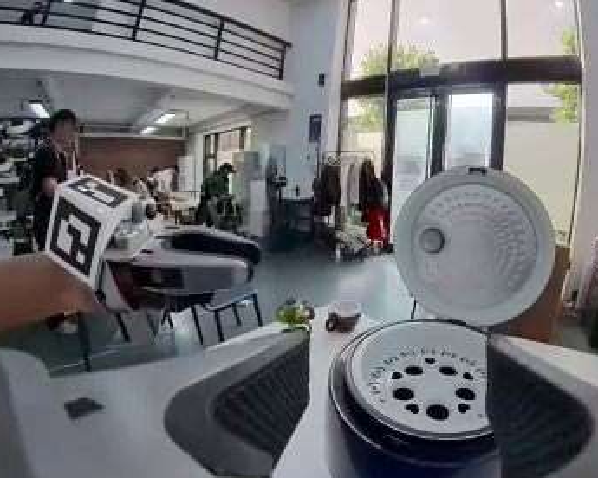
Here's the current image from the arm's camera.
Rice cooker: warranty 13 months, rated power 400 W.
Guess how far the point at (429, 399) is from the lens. 0.9 feet.
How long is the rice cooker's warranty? 13 months
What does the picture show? A gripper's view of an open rice cooker on a white table, with a cup, a small plant and another gripper nearby, in a large room with people and a clothes rack in the background.
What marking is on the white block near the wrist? Black-and-white square fiducial markers
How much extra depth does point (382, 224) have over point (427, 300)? 9.6 feet.
